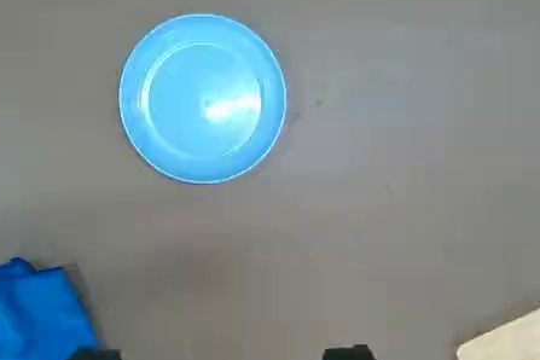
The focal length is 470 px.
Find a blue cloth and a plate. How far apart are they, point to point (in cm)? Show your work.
Blue cloth: at (38, 318), depth: about 58.5 cm
Plate: at (201, 82), depth: about 56.5 cm
Offset in the image plane: about 35.7 cm
Depth offset = 58.5 - 56.5 = 2.0 cm
Distance = sqrt(offset in the image plane^2 + depth offset^2) = sqrt(35.7^2 + 2.0^2) = 35.8 cm
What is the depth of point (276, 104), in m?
0.56
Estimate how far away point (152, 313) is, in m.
0.61
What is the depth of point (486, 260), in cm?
61.6
